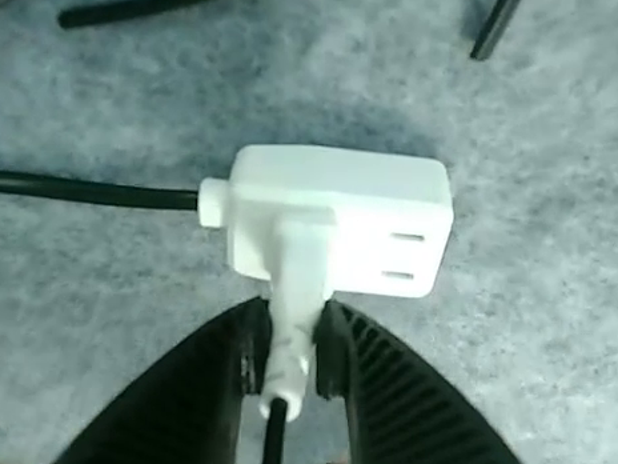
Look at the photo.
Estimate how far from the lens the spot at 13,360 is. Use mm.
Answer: Approx. 160mm
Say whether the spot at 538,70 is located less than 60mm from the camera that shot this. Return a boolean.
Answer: False
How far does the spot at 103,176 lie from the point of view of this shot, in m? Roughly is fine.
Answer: Approx. 0.13m
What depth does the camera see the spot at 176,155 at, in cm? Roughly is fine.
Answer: Approx. 12cm
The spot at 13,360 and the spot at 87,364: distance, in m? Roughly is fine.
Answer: Approx. 0.02m
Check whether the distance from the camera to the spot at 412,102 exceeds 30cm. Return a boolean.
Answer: False
